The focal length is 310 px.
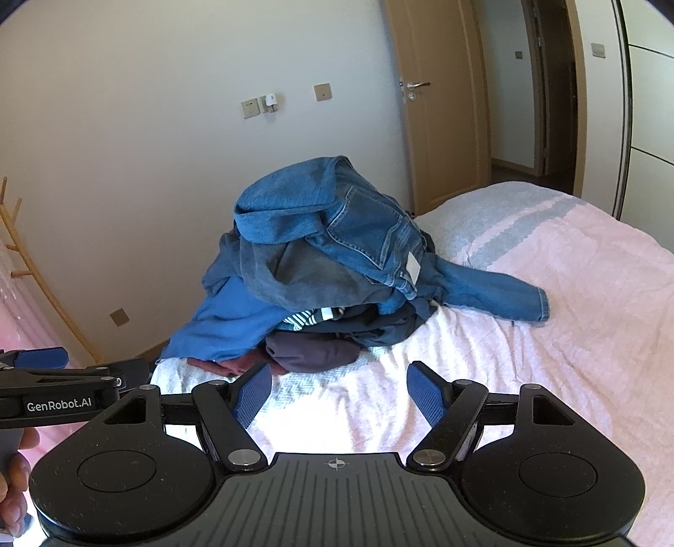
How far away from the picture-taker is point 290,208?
1.549 feet

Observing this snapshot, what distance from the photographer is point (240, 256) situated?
543 mm

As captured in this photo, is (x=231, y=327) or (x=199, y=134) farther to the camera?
(x=199, y=134)

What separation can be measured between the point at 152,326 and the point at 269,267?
129.0 centimetres

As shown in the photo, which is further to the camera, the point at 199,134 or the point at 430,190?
the point at 430,190

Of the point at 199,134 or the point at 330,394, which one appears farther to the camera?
the point at 199,134

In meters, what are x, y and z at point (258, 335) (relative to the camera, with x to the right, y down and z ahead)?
(-0.152, 0.077, 0.561)

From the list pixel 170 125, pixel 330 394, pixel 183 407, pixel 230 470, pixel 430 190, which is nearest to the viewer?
pixel 230 470

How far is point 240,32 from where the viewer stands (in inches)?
38.54

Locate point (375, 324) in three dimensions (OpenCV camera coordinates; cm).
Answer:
(6.9, 6.0, 61.7)

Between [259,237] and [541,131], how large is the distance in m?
3.001

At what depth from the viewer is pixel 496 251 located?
2.485 feet

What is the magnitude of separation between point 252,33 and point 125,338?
1.606 m

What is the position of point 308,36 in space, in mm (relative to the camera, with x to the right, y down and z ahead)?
(-154, -1237, 1132)

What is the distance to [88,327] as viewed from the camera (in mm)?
1200

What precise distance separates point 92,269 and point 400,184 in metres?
1.765

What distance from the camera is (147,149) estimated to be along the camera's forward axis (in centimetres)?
104.6

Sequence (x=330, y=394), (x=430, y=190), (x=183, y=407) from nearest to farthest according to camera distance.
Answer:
(x=183, y=407) < (x=330, y=394) < (x=430, y=190)

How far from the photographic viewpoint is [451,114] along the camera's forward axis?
5.394 feet

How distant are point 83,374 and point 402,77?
1816 millimetres

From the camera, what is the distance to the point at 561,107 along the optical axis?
2.108 meters

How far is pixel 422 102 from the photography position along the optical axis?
59.67 inches
